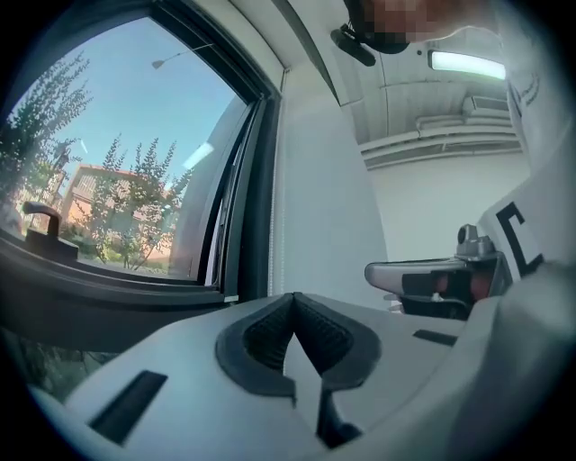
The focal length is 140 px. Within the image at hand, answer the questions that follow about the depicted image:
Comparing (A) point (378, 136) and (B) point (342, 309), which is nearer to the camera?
(B) point (342, 309)

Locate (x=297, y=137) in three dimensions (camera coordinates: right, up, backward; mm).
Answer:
(24, 270, -356)

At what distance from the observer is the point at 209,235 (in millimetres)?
300

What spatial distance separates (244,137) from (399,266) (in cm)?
49.0

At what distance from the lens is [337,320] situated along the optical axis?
65 mm

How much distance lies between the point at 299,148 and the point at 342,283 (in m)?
0.342

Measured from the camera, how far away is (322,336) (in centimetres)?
7.2

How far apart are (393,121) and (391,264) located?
2167 mm

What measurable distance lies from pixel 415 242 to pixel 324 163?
1590 mm

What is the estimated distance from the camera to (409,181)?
53.59 inches

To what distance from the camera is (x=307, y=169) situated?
0.994ft

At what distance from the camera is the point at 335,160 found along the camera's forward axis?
27.0cm

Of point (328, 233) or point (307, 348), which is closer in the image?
point (307, 348)

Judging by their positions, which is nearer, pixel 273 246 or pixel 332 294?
pixel 332 294

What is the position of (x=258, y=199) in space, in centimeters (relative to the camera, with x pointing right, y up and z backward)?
(-7.2, 6.9, -31.0)

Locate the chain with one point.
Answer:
[272, 253]

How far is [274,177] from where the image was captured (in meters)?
0.355

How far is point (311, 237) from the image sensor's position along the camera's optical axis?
0.831 feet
